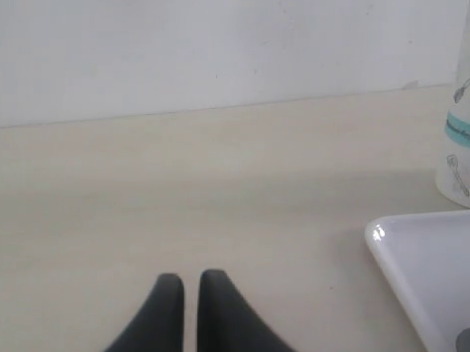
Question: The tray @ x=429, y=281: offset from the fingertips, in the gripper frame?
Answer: Right by 0.171 meters, then down by 0.108 meters, then forward by 0.211 meters

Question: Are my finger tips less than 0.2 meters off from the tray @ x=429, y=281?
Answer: No

